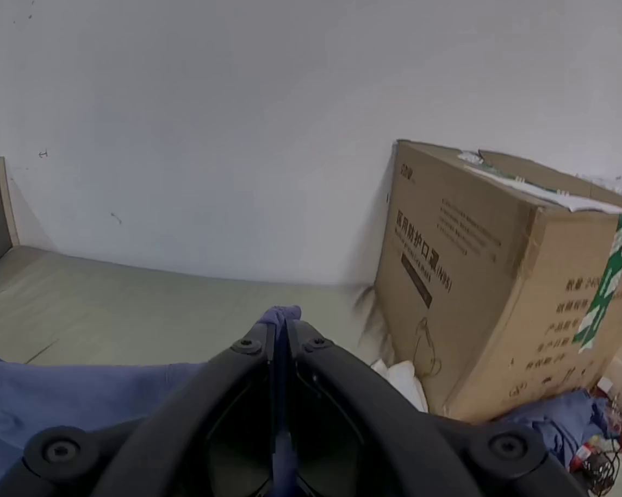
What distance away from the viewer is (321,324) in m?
0.87

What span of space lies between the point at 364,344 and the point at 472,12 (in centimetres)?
104.9

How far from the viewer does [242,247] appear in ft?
3.32

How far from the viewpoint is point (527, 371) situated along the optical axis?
0.47 m

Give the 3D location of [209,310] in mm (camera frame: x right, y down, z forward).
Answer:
(-290, 189, 862)

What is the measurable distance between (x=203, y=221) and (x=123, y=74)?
554mm

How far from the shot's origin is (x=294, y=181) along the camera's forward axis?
922mm

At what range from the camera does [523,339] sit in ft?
1.39

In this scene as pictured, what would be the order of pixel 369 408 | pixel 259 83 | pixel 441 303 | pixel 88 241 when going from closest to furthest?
pixel 369 408
pixel 441 303
pixel 259 83
pixel 88 241

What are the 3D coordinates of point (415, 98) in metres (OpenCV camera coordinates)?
(0.326, -0.438, 0.823)

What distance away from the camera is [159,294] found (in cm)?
88.6

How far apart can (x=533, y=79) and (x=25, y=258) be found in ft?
6.63

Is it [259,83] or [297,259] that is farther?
[297,259]

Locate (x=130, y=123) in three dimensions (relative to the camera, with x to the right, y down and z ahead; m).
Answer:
(-0.574, -0.381, 0.811)

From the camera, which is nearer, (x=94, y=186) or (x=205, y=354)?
(x=205, y=354)

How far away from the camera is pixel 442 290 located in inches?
23.17

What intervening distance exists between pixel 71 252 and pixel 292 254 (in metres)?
0.90

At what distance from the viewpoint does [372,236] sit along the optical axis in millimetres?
1017

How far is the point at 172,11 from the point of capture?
66.4cm

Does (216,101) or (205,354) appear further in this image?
(216,101)

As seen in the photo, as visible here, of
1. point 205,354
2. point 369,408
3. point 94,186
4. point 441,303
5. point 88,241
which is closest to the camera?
point 369,408

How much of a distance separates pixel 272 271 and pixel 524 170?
2.827 feet

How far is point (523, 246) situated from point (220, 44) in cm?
88.3
